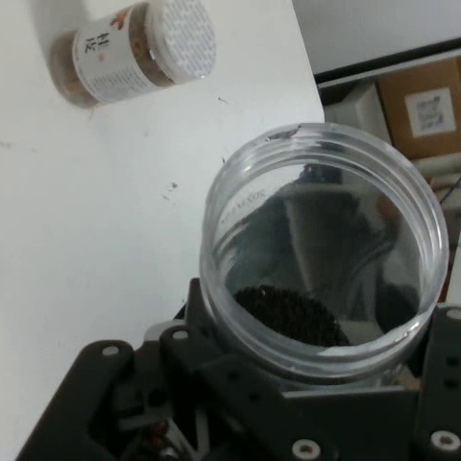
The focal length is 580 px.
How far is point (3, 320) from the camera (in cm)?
41.3
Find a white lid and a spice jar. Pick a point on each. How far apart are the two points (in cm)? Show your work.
White lid: pixel (181, 29), depth ≈ 41.2 cm
Spice jar: pixel (156, 45), depth ≈ 40.4 cm
Gap in the image plane ≈ 2.2 cm
Depth gap = 41.2 − 40.4 = 0.8 cm
Distance = √(gap in the image plane² + depth gap²) = √(2.2² + 0.8²) = 2.3 cm
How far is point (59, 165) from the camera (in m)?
0.46
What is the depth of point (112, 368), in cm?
13.0
